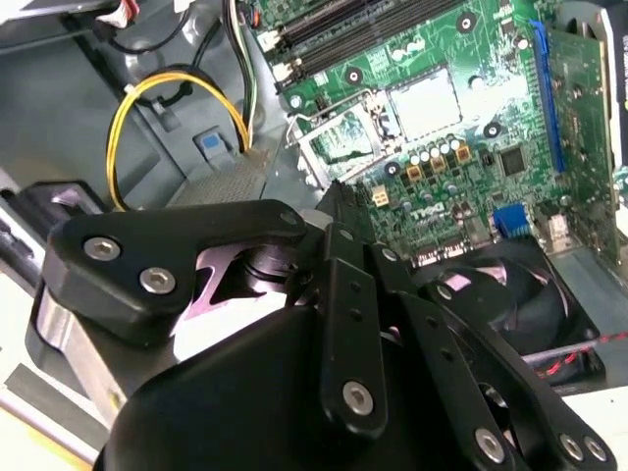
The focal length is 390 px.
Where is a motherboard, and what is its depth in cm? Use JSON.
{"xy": [445, 107], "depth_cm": 26.4}
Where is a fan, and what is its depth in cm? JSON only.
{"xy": [504, 282], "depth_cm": 24.8}
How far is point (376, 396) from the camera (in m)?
0.067
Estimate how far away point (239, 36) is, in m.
0.247
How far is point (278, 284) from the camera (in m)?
0.116
